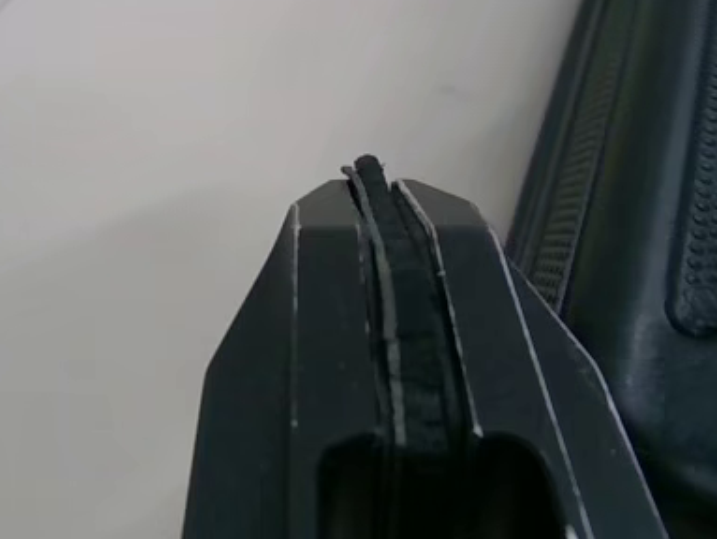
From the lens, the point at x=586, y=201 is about one hundred five millimetres away.
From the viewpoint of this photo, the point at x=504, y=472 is fifty-eight millimetres away.
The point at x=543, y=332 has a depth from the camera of sixty-five millimetres.
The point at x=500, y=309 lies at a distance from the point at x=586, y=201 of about forty-six millimetres.
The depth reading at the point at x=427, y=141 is one hundred fifty-seven millimetres.
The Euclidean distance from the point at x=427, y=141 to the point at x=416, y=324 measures one hundred millimetres.
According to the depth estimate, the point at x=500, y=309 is sixty-five millimetres from the camera.
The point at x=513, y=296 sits sixty-seven millimetres from the camera.
